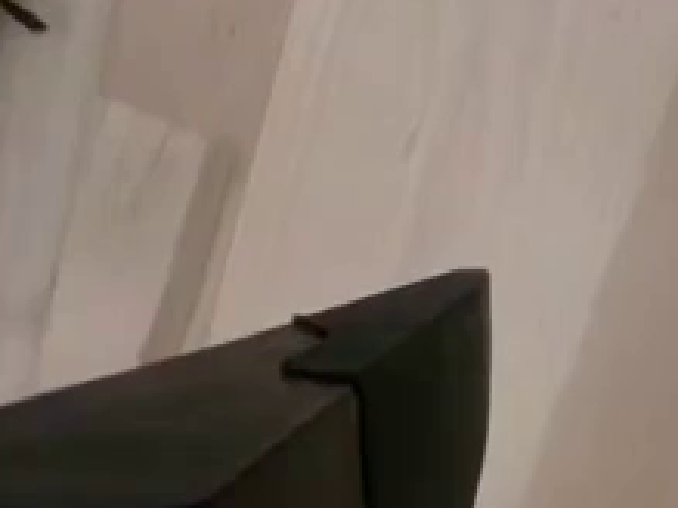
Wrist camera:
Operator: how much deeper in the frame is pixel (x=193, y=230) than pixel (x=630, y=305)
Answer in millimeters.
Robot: 44 millimetres
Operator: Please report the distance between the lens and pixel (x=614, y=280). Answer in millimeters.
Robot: 247 millimetres
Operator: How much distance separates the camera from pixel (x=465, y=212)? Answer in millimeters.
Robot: 258 millimetres
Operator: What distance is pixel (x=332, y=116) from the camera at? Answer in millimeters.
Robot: 268 millimetres
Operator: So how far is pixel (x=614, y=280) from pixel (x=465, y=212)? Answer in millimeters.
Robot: 42 millimetres
